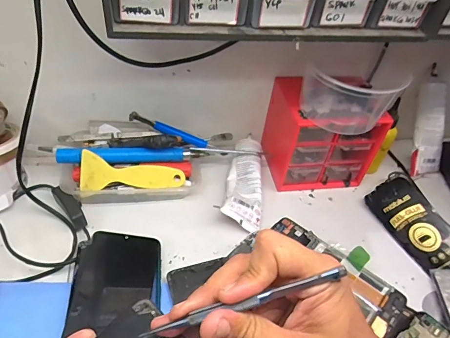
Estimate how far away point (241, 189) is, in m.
0.476
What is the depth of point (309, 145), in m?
0.460
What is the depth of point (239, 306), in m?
0.224
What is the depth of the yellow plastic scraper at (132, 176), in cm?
46.2
